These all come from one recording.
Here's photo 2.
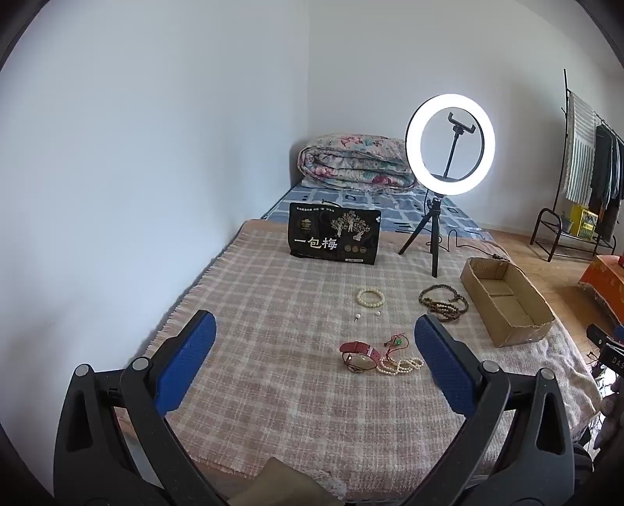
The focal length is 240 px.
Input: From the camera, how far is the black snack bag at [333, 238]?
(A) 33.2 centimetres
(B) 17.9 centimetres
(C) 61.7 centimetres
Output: (C) 61.7 centimetres
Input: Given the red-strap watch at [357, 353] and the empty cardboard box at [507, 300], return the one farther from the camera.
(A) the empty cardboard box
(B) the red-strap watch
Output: (A) the empty cardboard box
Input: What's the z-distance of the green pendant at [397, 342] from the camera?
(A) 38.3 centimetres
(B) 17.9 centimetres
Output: (A) 38.3 centimetres
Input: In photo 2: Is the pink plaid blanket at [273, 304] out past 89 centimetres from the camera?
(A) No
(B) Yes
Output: (A) No
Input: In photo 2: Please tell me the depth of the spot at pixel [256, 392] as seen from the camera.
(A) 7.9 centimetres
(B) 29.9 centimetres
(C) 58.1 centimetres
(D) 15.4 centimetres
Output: (B) 29.9 centimetres
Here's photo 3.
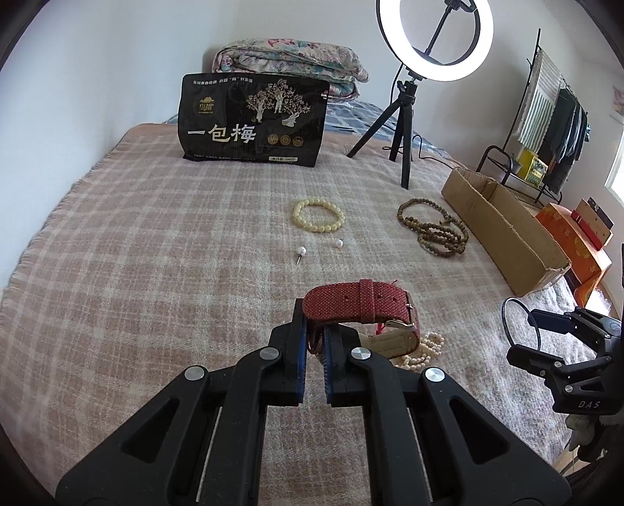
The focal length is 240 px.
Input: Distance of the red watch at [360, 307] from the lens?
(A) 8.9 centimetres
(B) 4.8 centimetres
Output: (A) 8.9 centimetres
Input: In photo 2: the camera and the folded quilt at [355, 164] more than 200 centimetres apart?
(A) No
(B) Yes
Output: (A) No
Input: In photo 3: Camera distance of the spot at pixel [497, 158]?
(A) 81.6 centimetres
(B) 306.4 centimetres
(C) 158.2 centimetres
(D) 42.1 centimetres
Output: (C) 158.2 centimetres
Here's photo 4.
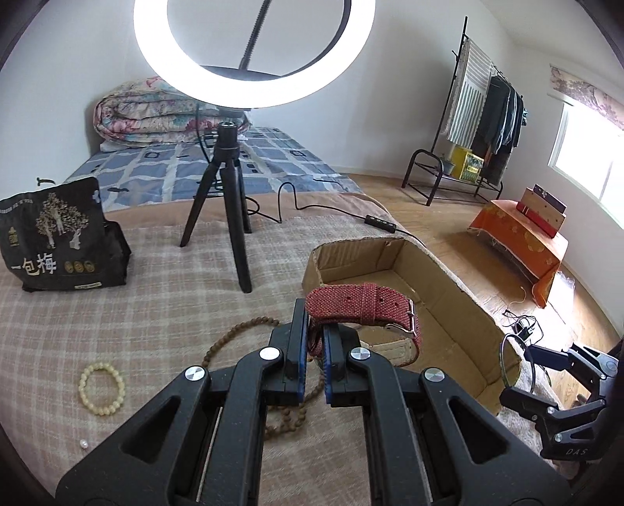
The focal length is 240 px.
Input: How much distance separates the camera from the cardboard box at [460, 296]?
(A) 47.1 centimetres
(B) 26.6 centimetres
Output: (B) 26.6 centimetres
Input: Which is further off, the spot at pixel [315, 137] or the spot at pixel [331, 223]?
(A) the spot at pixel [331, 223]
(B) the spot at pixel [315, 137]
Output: (B) the spot at pixel [315, 137]
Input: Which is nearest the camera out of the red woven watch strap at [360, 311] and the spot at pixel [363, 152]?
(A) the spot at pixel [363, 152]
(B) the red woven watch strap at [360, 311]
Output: (B) the red woven watch strap at [360, 311]
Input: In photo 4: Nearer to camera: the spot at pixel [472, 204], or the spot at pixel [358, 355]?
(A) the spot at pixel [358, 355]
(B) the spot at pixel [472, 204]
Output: (A) the spot at pixel [358, 355]
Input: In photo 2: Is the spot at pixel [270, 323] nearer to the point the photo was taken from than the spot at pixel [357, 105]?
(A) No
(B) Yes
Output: (B) Yes
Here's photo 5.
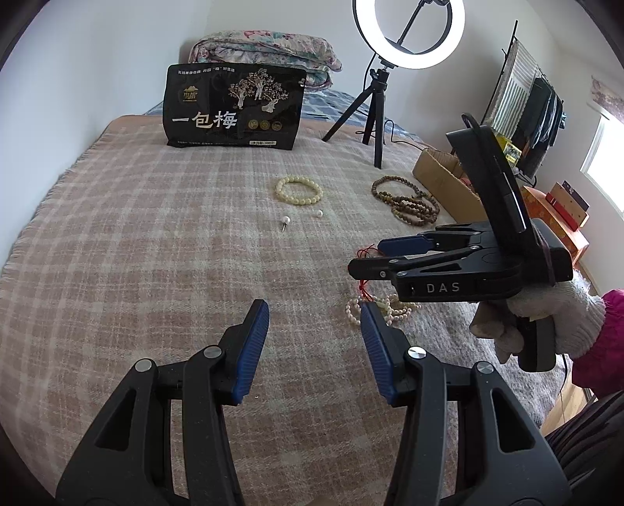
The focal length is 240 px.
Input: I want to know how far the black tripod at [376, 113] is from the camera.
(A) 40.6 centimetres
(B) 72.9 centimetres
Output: (A) 40.6 centimetres
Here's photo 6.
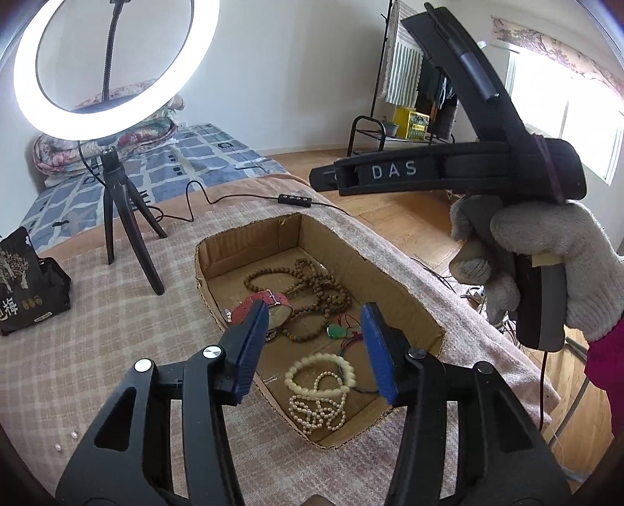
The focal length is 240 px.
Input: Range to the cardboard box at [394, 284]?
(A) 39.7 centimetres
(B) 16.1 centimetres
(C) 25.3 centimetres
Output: (C) 25.3 centimetres
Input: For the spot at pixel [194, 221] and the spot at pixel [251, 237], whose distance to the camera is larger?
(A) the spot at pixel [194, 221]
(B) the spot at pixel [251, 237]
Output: (A) the spot at pixel [194, 221]
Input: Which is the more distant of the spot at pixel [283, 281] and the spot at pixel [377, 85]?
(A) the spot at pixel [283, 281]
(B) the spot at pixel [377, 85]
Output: (B) the spot at pixel [377, 85]
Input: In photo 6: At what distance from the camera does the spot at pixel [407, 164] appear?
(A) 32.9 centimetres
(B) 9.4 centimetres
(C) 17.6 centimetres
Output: (B) 9.4 centimetres
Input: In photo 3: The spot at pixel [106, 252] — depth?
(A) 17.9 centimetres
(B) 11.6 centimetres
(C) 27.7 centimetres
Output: (A) 17.9 centimetres
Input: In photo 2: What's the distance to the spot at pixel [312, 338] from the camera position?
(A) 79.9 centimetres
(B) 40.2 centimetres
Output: (B) 40.2 centimetres
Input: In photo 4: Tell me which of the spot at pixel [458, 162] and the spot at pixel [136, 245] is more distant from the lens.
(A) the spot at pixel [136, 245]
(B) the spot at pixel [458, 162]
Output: (B) the spot at pixel [458, 162]
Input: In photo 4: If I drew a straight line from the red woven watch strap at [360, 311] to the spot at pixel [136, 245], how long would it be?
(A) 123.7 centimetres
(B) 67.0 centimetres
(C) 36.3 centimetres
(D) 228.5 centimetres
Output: (C) 36.3 centimetres
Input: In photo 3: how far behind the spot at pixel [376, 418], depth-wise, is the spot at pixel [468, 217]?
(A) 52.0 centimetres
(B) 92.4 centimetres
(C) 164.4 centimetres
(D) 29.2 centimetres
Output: (D) 29.2 centimetres
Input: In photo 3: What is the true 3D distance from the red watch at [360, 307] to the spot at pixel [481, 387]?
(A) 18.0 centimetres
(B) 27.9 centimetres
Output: (A) 18.0 centimetres
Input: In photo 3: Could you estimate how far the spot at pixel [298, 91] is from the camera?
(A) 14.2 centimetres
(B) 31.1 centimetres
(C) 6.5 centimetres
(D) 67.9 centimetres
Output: (B) 31.1 centimetres
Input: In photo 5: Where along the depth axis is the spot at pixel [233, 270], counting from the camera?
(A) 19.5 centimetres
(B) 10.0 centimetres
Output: (A) 19.5 centimetres
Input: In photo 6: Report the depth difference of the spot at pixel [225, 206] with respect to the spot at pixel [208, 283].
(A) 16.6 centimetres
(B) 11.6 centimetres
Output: (A) 16.6 centimetres
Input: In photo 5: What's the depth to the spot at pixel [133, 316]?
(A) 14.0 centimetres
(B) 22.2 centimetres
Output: (A) 14.0 centimetres
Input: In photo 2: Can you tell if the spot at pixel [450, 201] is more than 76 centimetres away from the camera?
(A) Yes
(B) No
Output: (A) Yes
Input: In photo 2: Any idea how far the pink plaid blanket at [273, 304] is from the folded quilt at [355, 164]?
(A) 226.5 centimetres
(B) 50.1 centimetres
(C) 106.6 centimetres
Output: (C) 106.6 centimetres
